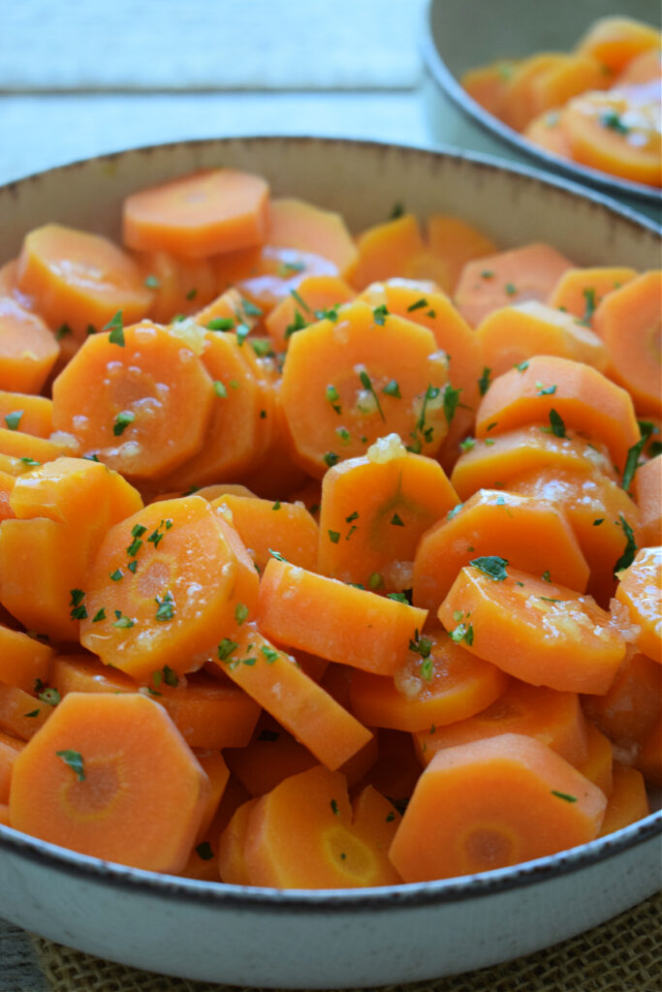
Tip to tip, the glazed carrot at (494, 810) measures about 1.2 inches.
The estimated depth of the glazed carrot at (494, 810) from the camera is 9.7 inches.
